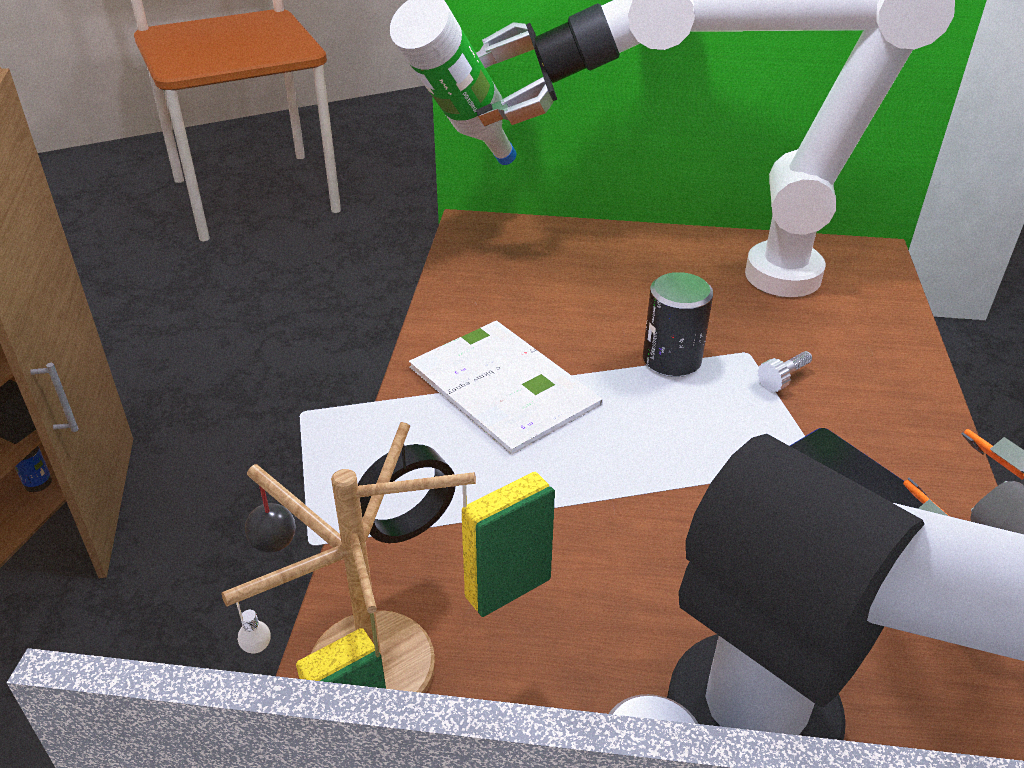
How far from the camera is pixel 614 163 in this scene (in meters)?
1.413

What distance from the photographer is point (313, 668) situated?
2.274 feet

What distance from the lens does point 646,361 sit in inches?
46.53

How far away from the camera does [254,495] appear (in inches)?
74.46

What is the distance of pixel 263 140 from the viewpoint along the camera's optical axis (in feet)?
10.292

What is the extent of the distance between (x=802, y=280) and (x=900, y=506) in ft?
2.249

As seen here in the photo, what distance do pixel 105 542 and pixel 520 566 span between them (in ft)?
4.085

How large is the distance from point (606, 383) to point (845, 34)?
1.877ft

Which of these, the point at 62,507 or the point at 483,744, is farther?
the point at 62,507

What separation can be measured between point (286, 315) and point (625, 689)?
1726mm

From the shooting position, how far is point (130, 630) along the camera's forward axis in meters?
1.642

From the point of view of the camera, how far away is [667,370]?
116.4cm

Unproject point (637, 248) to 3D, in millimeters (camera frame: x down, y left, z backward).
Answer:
(-200, -186, -1408)

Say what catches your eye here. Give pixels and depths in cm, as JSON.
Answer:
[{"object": "sponge", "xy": [507, 542], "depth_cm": 73.0}, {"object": "book", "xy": [505, 386], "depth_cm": 114.1}]

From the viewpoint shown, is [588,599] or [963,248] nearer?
[588,599]

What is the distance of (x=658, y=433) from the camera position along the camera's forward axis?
1.093 meters

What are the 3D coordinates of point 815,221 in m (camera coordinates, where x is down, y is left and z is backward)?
(-0.211, -0.395, -1.238)

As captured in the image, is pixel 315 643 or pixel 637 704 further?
pixel 315 643
